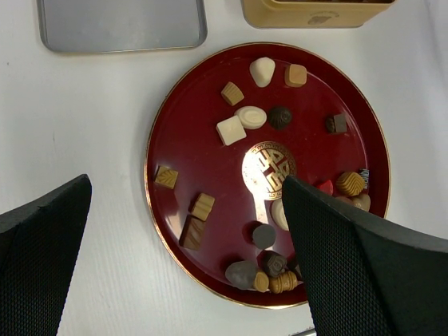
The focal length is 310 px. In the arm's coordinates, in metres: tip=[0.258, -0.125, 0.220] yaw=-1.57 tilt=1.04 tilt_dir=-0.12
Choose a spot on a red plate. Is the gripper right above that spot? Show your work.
Red plate: at (186, 144)
Going straight down, the gripper lands at: (152, 190)
Error right in the picture ~ 0.038 m
Error up in the picture ~ 0.051 m
Picture right, in the arm's axes = (cos(yaw), sin(yaw)) = (cos(-1.57), sin(-1.57)) = (0.001, -1.000)
Picture up, in the arm's axes = (-sin(yaw), cos(yaw)) = (1.000, 0.001)
Move = error right * picture right + error up * picture up = 0.038 * (0.001, -1.000) + 0.051 * (1.000, 0.001) = (0.051, -0.038) m
Target = tip + move = (0.258, -0.125) + (0.051, -0.038) = (0.309, -0.163) m
Distance to move = sqrt(0.051**2 + (-0.038)**2) = 0.064 m
Lined up (within 0.02 m)? 0.064 >= 0.02, so no
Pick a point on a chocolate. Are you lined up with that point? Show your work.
Chocolate: at (280, 116)
Going straight down, the gripper lands at: (152, 190)
Error right in the picture ~ 0.150 m
Error up in the picture ~ 0.088 m
Picture right, in the arm's axes = (cos(yaw), sin(yaw)) = (cos(-1.57), sin(-1.57)) = (0.001, -1.000)
Picture up, in the arm's axes = (-sin(yaw), cos(yaw)) = (1.000, 0.001)
Move = error right * picture right + error up * picture up = 0.150 * (0.001, -1.000) + 0.088 * (1.000, 0.001) = (0.088, -0.150) m
Target = tip + move = (0.258, -0.125) + (0.088, -0.150) = (0.346, -0.275) m
Distance to move = sqrt(0.088**2 + (-0.150)**2) = 0.174 m
Lined up (within 0.02 m)? 0.174 >= 0.02, so no
